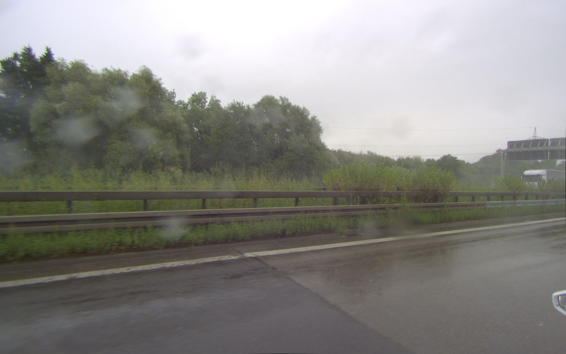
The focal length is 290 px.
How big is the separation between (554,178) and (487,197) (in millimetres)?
8246

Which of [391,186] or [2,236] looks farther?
[391,186]

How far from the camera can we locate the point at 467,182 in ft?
49.6

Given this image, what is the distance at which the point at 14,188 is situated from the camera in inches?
246

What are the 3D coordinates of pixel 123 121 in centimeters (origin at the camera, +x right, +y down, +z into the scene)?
(-1703, -580, 3052)

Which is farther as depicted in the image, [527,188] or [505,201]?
[527,188]

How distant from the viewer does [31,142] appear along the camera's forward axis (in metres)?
38.5

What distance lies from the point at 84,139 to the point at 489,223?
37908 millimetres

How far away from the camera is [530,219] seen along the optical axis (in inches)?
475

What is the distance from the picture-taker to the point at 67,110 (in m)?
28.8

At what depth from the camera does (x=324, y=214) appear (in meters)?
8.24

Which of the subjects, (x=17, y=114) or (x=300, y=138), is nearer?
(x=300, y=138)

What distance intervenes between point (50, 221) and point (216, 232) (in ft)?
10.1

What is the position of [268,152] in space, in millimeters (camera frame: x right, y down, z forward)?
(-2307, -3475, 39808)

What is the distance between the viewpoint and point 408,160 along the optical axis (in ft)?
148

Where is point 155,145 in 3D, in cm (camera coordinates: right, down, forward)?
(-1340, -337, 3007)

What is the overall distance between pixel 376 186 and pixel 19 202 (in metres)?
9.27

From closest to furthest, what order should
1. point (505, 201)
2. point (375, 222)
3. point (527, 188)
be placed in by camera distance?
point (375, 222) → point (505, 201) → point (527, 188)

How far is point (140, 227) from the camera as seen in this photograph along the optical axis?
6076mm

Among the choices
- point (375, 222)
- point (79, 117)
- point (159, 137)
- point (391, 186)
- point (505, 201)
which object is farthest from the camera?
point (159, 137)

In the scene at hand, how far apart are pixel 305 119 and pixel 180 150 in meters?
19.8

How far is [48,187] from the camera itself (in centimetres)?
643

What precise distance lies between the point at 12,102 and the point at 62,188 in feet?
151
